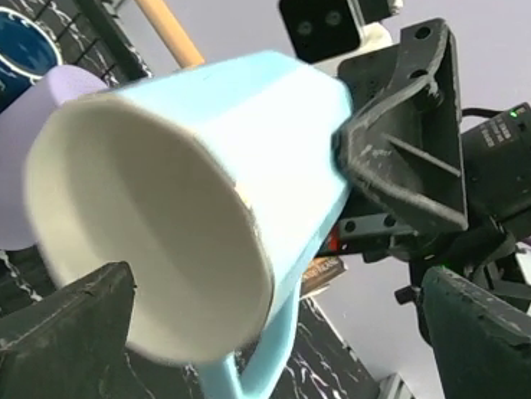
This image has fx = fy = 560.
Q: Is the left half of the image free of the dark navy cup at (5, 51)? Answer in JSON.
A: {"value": "no"}
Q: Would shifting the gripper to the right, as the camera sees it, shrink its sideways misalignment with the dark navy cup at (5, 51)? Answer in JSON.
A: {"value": "no"}
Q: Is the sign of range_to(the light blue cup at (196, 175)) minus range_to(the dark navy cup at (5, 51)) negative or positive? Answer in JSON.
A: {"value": "negative"}
